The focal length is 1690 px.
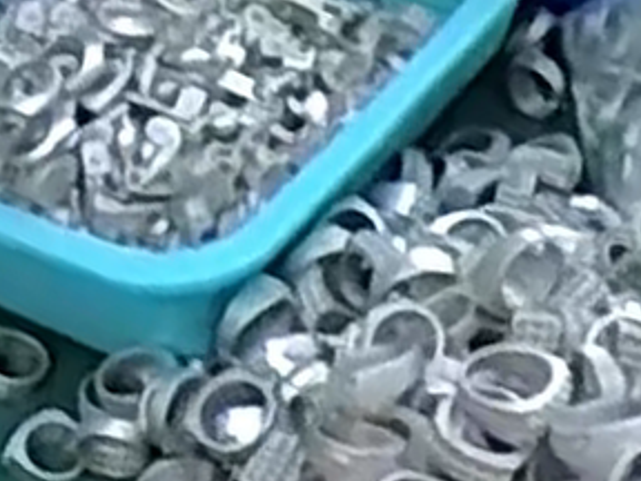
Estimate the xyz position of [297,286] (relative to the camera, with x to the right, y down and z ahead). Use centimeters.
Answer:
(-0.7, 1.3, 48.3)

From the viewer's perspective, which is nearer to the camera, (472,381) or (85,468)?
(472,381)

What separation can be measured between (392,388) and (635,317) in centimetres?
6.0

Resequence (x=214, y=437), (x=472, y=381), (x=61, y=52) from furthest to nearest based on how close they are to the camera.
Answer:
(x=61, y=52) > (x=214, y=437) > (x=472, y=381)

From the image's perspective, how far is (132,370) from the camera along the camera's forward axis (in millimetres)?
493

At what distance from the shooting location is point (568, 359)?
38.6cm

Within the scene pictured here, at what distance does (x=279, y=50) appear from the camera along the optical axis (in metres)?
0.534

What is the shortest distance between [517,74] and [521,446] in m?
0.260

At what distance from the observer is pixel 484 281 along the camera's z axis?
1.416 feet

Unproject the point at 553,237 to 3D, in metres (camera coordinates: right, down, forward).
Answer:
(0.061, -0.001, 0.445)

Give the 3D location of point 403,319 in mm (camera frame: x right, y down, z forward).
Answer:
(21, 20, 432)

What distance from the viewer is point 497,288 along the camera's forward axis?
429 millimetres

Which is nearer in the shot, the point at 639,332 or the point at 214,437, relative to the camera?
the point at 639,332

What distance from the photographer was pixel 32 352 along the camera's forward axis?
521 millimetres

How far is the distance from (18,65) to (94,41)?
24 millimetres

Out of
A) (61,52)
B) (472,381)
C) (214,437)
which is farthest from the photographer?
(61,52)

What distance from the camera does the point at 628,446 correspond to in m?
0.350

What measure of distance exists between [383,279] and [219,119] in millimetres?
76

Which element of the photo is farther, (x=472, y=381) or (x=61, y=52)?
(x=61, y=52)

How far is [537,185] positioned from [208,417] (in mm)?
140

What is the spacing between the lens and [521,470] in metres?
0.373

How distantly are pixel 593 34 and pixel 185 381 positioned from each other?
0.757 feet

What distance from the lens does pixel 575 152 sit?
58.1 cm
